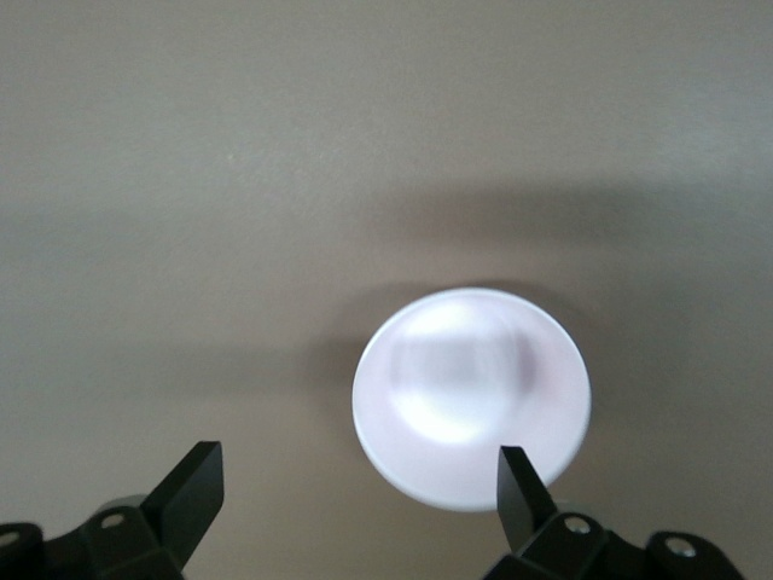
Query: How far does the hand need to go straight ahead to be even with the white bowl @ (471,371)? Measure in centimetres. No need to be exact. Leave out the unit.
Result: 11
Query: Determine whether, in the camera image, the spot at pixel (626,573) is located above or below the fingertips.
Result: below
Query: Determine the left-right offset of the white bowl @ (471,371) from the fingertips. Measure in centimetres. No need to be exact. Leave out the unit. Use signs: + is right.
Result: 6
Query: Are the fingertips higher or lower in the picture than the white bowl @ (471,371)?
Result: lower
